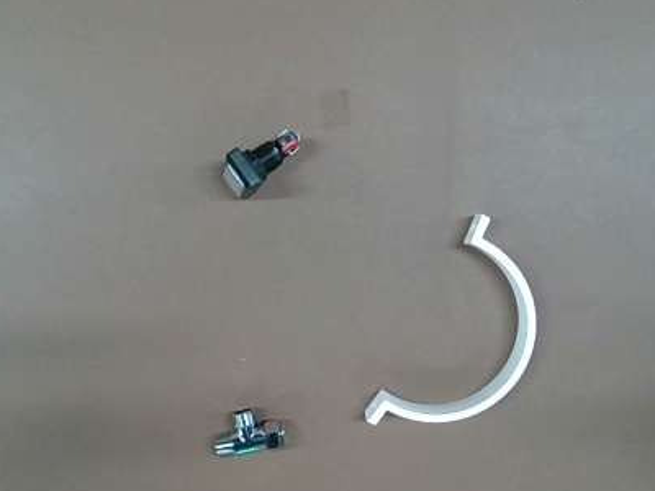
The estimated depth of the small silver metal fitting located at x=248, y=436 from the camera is 52.5 cm.
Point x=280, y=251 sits 53.4 cm from the camera.
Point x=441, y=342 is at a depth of 54.2 cm.
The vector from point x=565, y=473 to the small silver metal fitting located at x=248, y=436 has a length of 27.5 cm.
